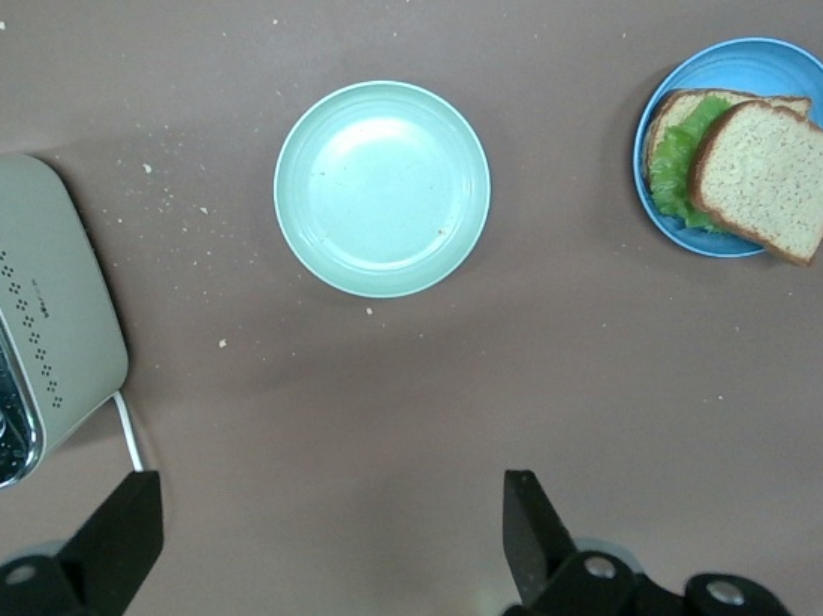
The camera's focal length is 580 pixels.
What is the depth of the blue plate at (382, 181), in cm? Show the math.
True size: about 19.8 cm
Edges: (274, 189), (490, 189)
Size in pixels = 490 - 274 = 216 px
Distance = focal length * true size / size in pixels = 580 * 19.8 / 216 = 53.2 cm
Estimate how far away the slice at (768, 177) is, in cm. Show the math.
True size: about 10.9 cm
Edges: (740, 234), (799, 115)
Size in pixels = sqrt((799 - 740)^2 + (234 - 115)^2) = 133 px
Distance = focal length * true size / size in pixels = 580 * 10.9 / 133 = 47.5 cm
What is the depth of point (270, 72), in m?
0.531
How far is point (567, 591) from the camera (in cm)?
9.7
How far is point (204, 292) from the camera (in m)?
0.569
